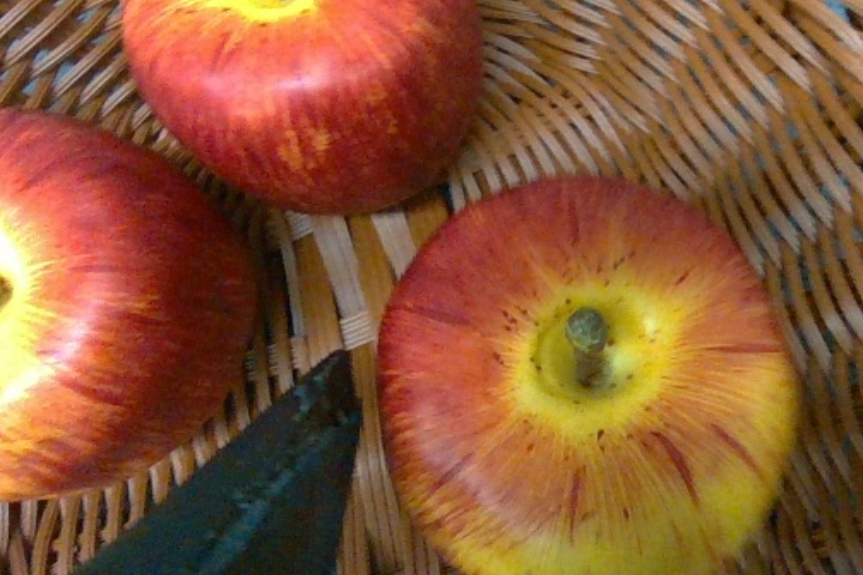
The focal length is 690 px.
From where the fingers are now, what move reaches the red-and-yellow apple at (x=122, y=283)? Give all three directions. left: 76 mm, up: 5 mm, forward: 13 mm
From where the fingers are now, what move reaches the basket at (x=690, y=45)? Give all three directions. right: 28 mm, up: 24 mm, forward: 83 mm
